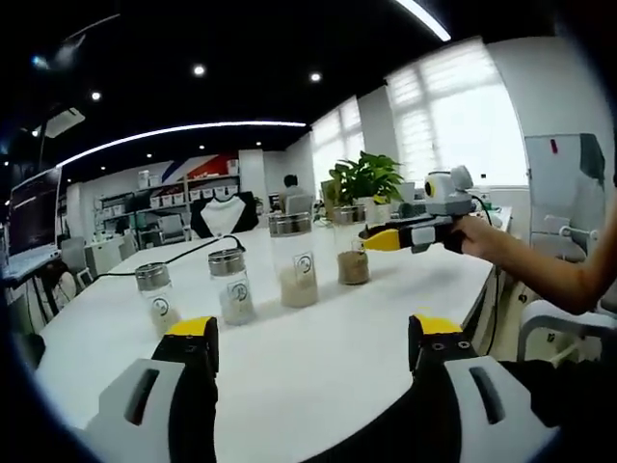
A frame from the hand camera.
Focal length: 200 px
How far is the spot at (x=429, y=137) from where the picture was taken?
About 2.02 m.
Where along the depth axis is the spot at (x=430, y=170), counting from the camera?
About 2.12 m.
Compare the spot at (x=308, y=178) with the spot at (x=230, y=343): which one is closer to the camera?
The spot at (x=230, y=343).
The spot at (x=379, y=113) is how far from the camera?
About 2.56 m.
